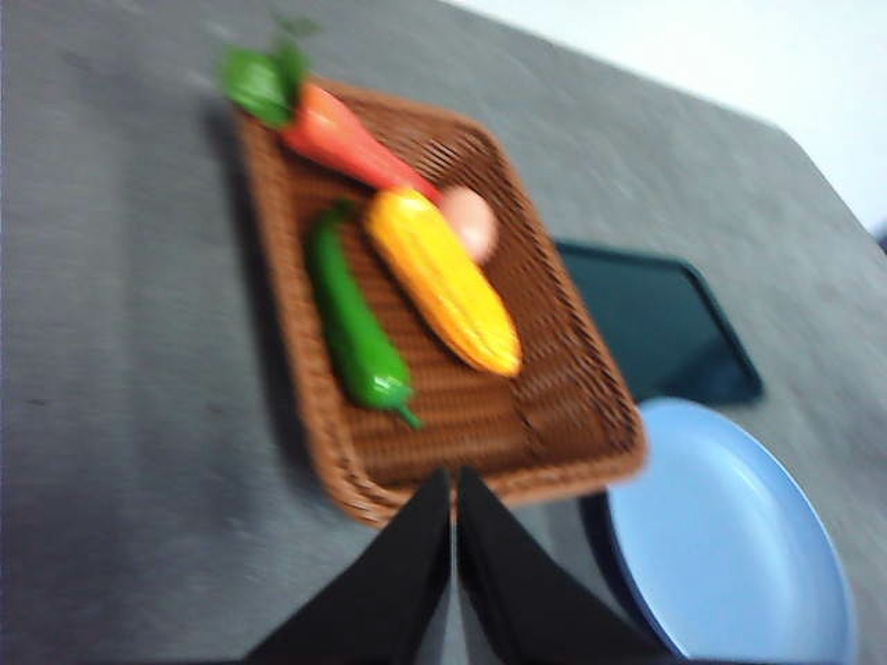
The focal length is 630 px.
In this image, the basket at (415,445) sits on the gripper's left.
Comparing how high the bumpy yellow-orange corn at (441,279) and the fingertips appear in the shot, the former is higher.
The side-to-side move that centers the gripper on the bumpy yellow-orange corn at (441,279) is 0.9 cm to the left.
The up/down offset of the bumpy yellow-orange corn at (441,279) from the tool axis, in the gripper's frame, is 2.8 cm down.
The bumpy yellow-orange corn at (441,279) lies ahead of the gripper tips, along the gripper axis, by 25.2 cm.
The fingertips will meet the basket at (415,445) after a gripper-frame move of 2.3 cm to the left, 10.9 cm down and 20.0 cm forward.
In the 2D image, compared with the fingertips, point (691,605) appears lower.
